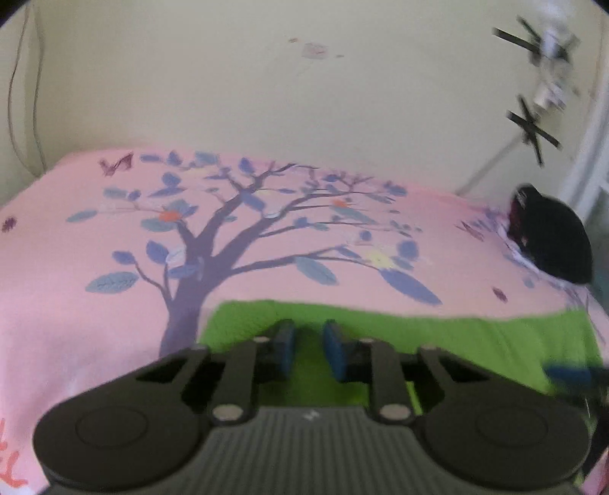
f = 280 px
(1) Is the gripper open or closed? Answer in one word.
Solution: Open
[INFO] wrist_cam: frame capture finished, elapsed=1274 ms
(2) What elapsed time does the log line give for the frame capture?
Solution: The log line gives an elapsed time of 1274 ms.
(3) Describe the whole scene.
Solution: A dark gripper with blue fingertips is in front of a crumpled green cloth on a pink sheet printed with a purple tree and leaves. A dark rounded object sits on the right, and behind the sheet is a plain pale wall with some cables and black fittings.
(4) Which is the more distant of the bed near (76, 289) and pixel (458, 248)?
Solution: pixel (458, 248)
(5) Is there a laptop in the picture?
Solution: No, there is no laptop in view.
